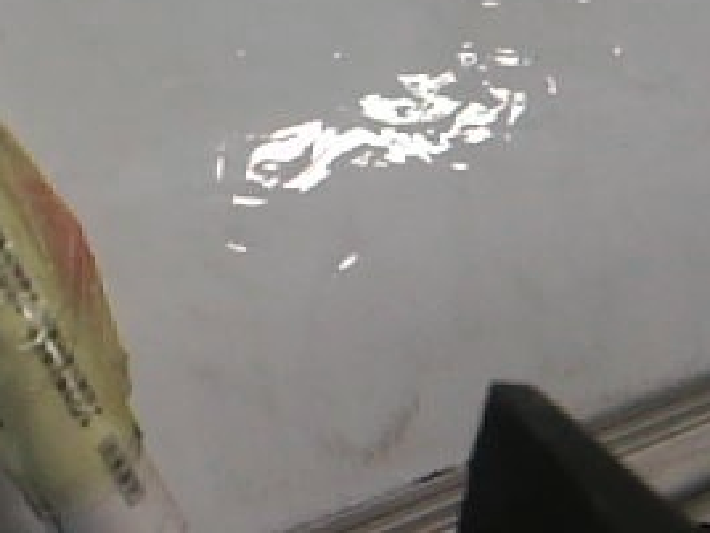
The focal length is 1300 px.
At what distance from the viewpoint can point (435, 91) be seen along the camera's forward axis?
0.740 feet

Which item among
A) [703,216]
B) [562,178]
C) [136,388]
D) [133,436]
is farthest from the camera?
[703,216]

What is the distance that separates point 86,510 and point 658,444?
0.13 metres

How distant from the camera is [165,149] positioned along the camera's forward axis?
0.632 feet

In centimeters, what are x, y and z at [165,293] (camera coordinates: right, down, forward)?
(-2.8, 0.4, 19.5)

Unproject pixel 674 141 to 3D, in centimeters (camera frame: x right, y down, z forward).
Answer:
(6.1, -2.5, 26.5)

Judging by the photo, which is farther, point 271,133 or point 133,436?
point 271,133

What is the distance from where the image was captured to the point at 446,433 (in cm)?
23.2

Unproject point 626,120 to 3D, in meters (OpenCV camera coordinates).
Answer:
(0.051, -0.028, 0.256)

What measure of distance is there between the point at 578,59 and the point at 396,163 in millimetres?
48

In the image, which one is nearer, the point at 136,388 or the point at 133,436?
the point at 133,436

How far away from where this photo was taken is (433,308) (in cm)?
22.8

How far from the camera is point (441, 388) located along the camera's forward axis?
231 millimetres

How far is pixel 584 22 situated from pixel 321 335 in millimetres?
81

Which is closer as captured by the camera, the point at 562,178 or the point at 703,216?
the point at 562,178

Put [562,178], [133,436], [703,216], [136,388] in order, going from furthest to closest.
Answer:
1. [703,216]
2. [562,178]
3. [136,388]
4. [133,436]

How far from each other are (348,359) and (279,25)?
5.5 cm

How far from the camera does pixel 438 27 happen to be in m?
0.23

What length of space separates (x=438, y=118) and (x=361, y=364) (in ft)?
0.14

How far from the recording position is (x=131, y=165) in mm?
189

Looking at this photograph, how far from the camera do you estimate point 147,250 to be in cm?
19.2

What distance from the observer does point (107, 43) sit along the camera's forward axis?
185 millimetres

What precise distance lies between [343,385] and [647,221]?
7.8 centimetres
